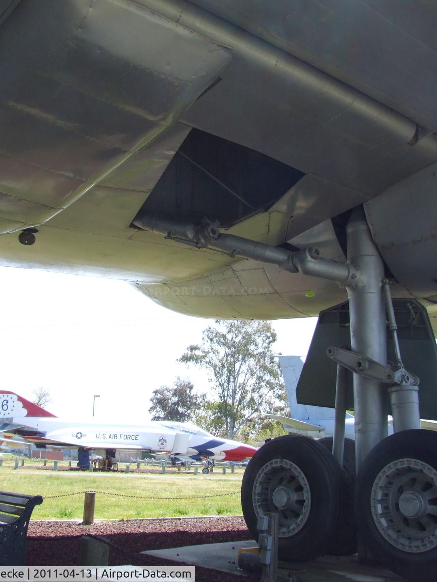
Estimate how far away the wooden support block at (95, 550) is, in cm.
354.3
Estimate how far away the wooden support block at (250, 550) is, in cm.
497.3
